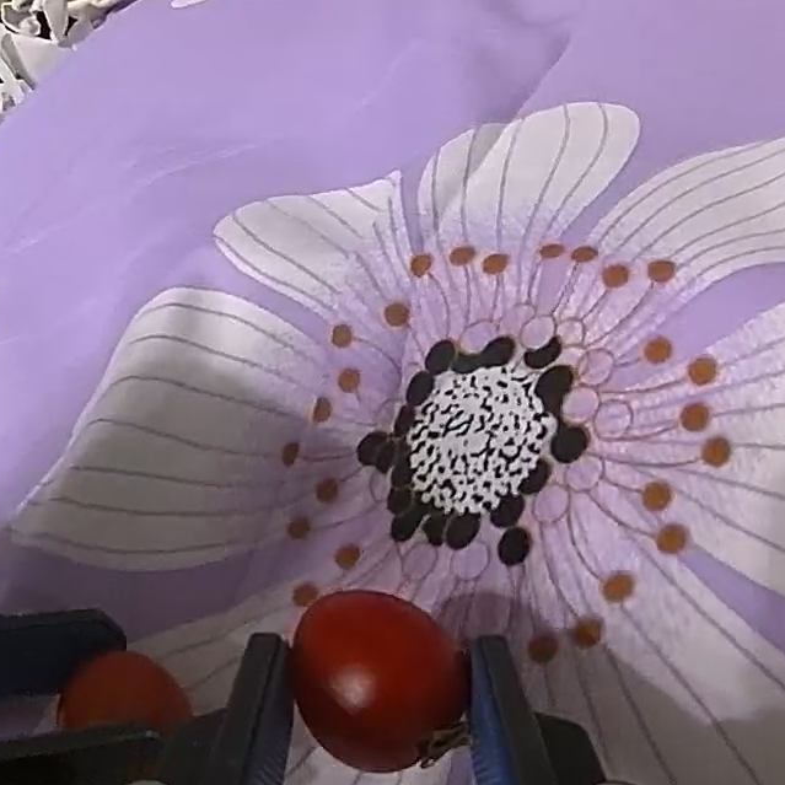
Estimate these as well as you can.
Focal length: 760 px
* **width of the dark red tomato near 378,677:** 1 inch
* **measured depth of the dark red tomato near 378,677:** 4 inches
